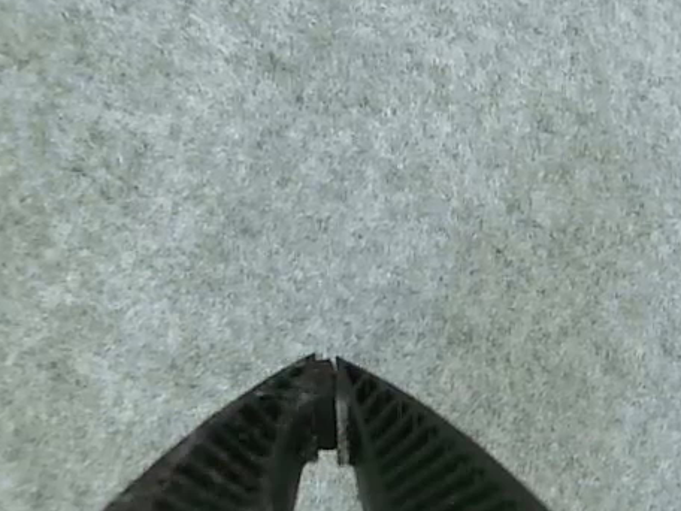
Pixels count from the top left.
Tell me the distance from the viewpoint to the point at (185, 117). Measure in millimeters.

It's 217 mm away.

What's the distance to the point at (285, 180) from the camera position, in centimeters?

The point at (285, 180) sits about 22.7 cm away.

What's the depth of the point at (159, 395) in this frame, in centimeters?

I'd estimate 21.0 cm.

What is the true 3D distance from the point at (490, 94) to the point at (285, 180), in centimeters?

Around 8.7 cm, point to point.

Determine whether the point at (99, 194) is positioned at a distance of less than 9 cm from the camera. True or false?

False

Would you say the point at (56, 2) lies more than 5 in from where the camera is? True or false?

True

